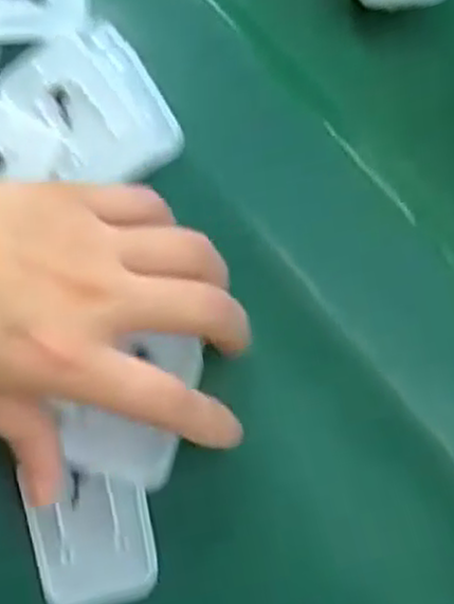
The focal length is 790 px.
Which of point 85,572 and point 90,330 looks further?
point 85,572

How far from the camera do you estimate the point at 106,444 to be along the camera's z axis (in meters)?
0.300

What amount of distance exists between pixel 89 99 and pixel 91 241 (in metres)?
0.098

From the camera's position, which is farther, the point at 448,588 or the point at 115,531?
the point at 448,588

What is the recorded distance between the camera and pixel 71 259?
0.245 meters

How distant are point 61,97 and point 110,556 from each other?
0.183m

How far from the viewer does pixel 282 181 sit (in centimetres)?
36.3

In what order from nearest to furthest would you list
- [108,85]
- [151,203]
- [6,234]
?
1. [6,234]
2. [151,203]
3. [108,85]

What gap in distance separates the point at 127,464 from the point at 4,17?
19.5 cm

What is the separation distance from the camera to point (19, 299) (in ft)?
0.766

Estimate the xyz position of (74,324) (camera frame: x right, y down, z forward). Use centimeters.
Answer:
(-4.6, 0.7, 23.9)

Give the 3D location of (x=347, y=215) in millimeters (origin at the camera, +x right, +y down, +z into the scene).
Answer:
(53, -39, 356)

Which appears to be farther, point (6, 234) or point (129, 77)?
point (129, 77)

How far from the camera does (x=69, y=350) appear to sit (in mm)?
237

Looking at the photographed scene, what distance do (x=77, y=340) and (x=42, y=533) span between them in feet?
0.318

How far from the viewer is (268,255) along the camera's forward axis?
362mm

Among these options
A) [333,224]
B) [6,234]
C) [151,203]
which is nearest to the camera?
[6,234]

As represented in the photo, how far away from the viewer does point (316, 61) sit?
0.376 m

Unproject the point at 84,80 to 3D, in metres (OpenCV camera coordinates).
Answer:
(-0.060, -0.093, 0.323)

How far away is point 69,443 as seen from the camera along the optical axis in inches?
11.77

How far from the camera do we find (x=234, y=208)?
0.365 m

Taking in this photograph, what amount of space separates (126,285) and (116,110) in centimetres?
10.5

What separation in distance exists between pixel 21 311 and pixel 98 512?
10.2 centimetres
